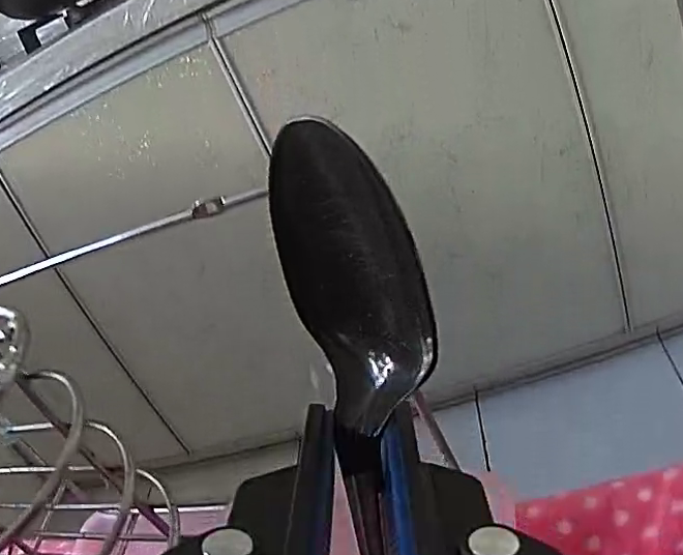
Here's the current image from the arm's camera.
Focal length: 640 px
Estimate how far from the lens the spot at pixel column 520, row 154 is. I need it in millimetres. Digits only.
781

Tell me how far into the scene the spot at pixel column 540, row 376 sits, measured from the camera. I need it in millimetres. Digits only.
1004

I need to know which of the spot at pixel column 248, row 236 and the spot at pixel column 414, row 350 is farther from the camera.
spot at pixel column 248, row 236

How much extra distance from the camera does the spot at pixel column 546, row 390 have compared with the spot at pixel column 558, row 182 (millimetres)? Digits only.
185

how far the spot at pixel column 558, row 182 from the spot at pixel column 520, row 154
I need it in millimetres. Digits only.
68

